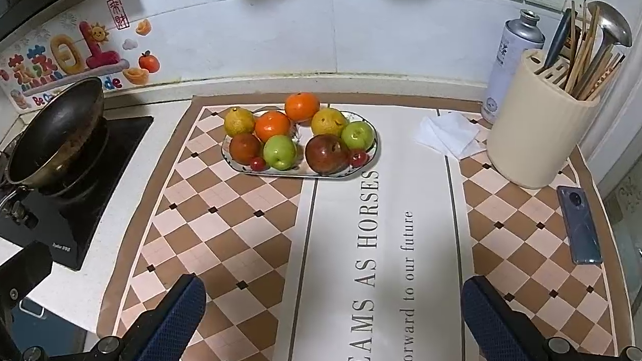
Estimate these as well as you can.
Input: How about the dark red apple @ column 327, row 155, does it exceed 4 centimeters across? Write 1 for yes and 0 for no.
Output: 1
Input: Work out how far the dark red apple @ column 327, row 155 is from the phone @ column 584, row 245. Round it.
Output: About 48 centimeters.
